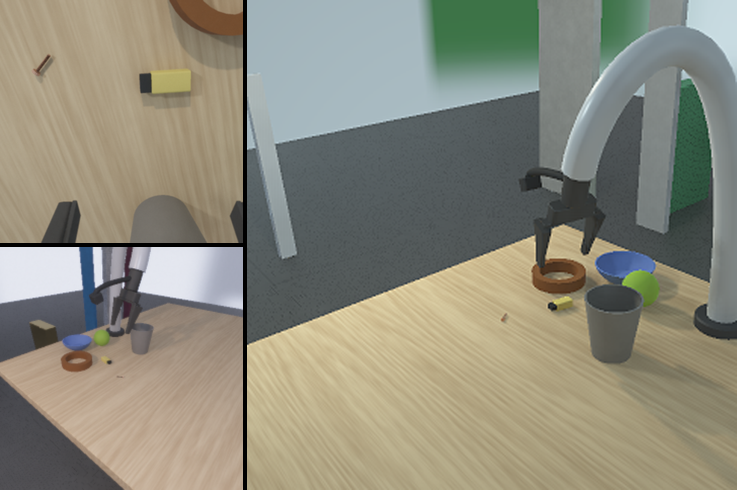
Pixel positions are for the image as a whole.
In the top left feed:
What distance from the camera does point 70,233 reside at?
4.13 inches

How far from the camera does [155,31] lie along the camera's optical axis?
20.6cm

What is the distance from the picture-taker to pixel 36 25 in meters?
0.21

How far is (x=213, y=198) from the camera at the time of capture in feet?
0.86

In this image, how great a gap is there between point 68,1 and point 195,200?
0.759 ft

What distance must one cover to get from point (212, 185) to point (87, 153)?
5.44 inches

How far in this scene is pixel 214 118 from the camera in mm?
231

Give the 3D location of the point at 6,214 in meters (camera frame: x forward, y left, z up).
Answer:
(0.274, 0.125, -0.102)

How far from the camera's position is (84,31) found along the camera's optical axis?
20.7cm

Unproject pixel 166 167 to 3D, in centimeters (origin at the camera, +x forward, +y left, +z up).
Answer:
(25.1, -4.7, -4.8)

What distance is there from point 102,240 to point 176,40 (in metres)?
0.23

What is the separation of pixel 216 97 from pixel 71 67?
0.14 metres

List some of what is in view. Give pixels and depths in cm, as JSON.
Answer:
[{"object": "plug", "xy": [165, 81], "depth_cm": 20.5}, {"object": "bolt", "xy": [40, 66], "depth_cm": 21.3}]

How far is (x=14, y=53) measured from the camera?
215mm

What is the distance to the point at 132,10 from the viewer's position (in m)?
0.20
